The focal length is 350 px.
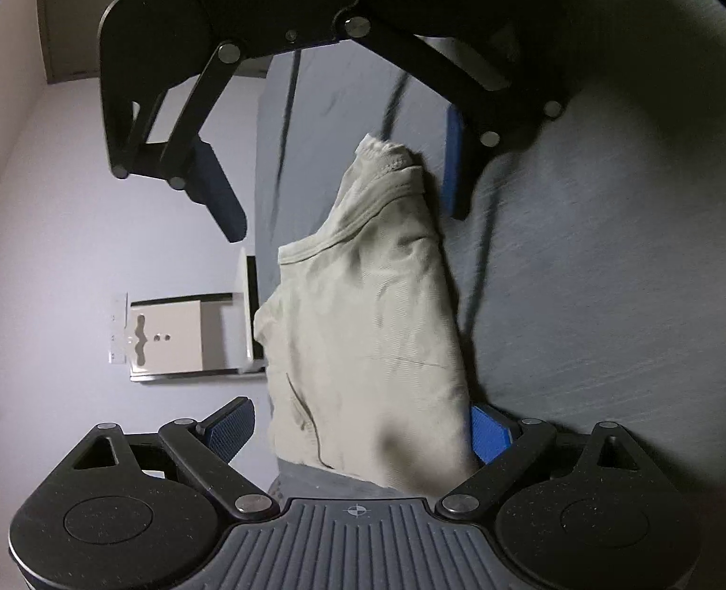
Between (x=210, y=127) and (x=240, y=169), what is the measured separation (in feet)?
1.239

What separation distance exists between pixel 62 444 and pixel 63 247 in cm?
94.4

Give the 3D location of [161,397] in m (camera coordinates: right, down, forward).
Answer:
(-0.878, 0.436, 1.346)

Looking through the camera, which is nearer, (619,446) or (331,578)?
(331,578)

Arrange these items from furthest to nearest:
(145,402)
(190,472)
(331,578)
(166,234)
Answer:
1. (166,234)
2. (145,402)
3. (190,472)
4. (331,578)

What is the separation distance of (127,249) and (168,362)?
24.50 inches

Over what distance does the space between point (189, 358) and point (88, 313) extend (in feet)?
1.873

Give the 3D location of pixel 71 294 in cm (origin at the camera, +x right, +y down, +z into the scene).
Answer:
(-136.8, -2.7, 127.9)

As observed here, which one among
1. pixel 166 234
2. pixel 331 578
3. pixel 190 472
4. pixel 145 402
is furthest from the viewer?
pixel 166 234

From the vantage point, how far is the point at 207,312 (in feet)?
4.990

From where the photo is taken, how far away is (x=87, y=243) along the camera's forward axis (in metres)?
1.381

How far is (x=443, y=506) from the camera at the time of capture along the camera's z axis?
61mm

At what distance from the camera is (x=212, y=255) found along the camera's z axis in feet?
5.450

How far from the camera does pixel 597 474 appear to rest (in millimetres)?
62

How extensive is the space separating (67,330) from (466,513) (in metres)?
1.801

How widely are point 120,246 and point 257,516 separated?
184.7 cm

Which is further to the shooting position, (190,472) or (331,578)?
(190,472)

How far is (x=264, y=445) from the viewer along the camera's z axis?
148.7 centimetres

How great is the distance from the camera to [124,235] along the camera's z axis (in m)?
1.483

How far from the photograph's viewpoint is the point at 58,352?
117.1 cm

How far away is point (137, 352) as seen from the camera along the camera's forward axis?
1320mm

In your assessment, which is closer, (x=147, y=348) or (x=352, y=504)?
(x=352, y=504)

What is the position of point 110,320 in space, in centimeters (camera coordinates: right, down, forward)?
(-114.7, 9.9, 134.1)
